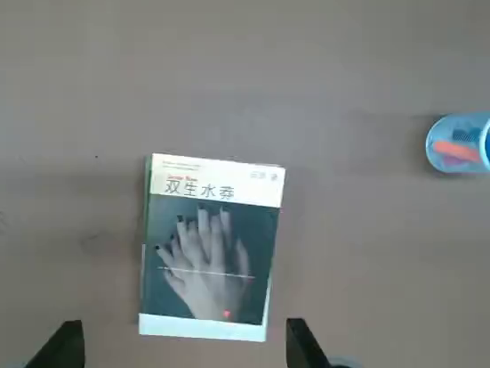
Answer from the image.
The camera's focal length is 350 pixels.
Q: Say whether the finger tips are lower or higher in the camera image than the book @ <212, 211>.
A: In the camera image, the finger tips appear lower than the book @ <212, 211>.
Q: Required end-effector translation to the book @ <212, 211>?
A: The move is 1.4cm to the right, 0.7cm up and 28.4cm forward.
